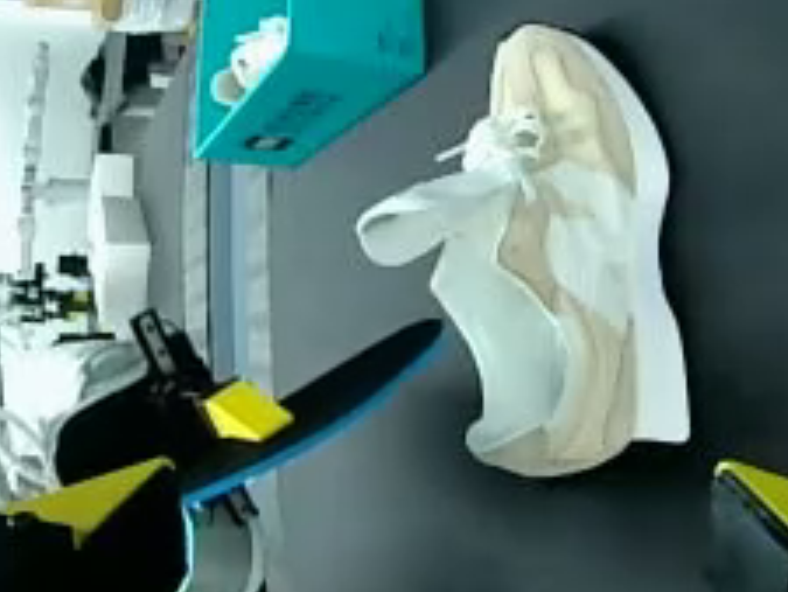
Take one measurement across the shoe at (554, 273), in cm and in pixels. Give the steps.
True size ~ 21.0 cm
Edge pixels: (474, 123), (644, 441)
Apparent size = sqrt((644 - 474)**2 + (441 - 123)**2) = 361 px
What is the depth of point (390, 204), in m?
0.371
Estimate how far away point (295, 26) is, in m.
0.619
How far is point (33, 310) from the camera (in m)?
1.678
